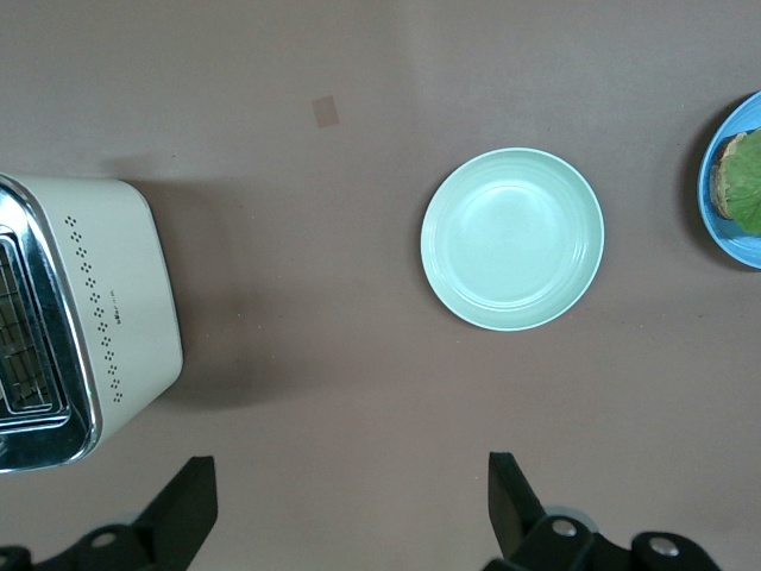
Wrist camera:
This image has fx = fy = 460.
What planar nudge makes the fingers point straight at the pale green plate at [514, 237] (centimeters)?
Roughly 15.5 cm right and 9.1 cm up.
side-to-side offset of the toaster from fingertips
In centimeters, please.
About 23.4 cm left, I think.
find the forward offset of the pale green plate from the fingertips along the tool axis
In centimeters, please.
That'd be 36.2 cm.
how far do the fingers have to go forward to get to the toaster
In centimeters, please.
Looks like 21.6 cm.
